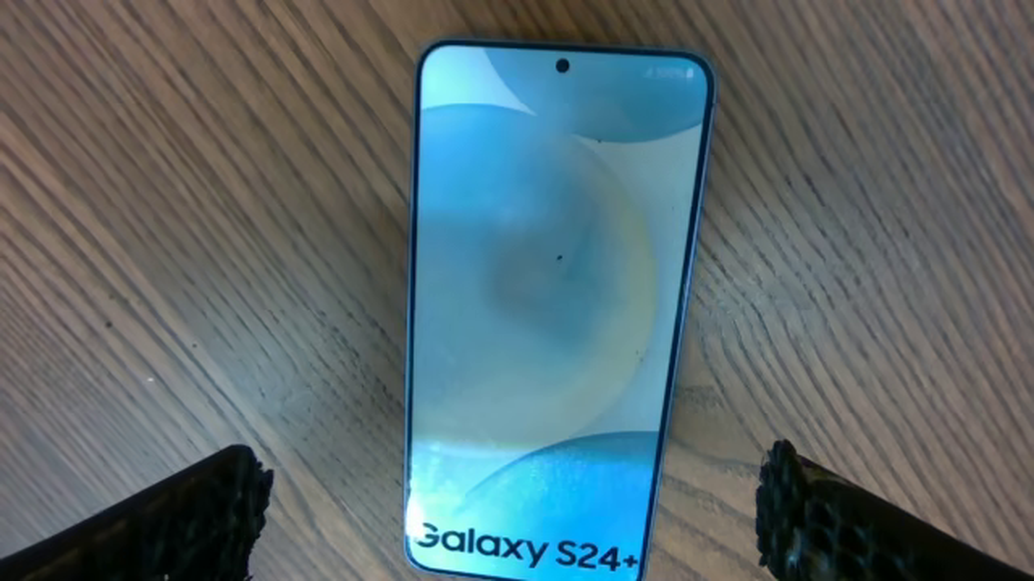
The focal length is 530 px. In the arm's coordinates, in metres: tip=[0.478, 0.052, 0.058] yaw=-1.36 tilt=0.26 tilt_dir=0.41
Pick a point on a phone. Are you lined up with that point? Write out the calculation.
Phone: pixel (550, 291)
Spot straight below the gripper: (525, 371)
Offset right in the image ≈ 0.006 m
Offset up in the image ≈ 0.024 m
Image right, in the arm's axes = (cos(yaw), sin(yaw)) = (cos(-1.36), sin(-1.36)) = (0.209, -0.978)
Image up, in the arm's axes = (-sin(yaw), cos(yaw)) = (0.978, 0.209)
Move = offset right × image right + offset up × image up = 0.006 × (0.209, -0.978) + 0.024 × (0.978, 0.209) = (0.025, -0.001) m
Target = tip + move = (0.478, 0.052) + (0.025, -0.001) = (0.503, 0.051) m
Length of the move = √(0.025² + (-0.001)²) = 0.025 m
Lined up (within 0.02 m)? 0.025 ≥ 0.02, so no
